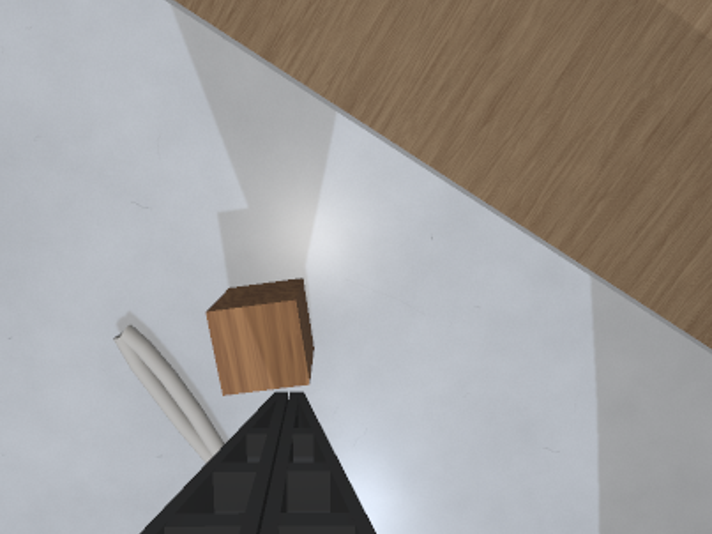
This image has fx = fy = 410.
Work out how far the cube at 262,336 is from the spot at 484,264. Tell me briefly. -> About 9.0 cm.
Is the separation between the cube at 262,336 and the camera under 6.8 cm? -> no
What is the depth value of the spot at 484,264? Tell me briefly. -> The spot at 484,264 sits about 16.5 cm away.
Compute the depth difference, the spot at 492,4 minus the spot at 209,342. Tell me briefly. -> About 63.2 cm.
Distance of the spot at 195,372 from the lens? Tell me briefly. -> Depth: 16.9 cm.
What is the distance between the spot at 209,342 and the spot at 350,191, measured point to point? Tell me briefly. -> That's roughly 8.4 cm.
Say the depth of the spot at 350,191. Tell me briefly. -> Roughly 15.6 cm from the viewpoint.
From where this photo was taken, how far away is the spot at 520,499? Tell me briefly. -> 18.9 cm from the camera.
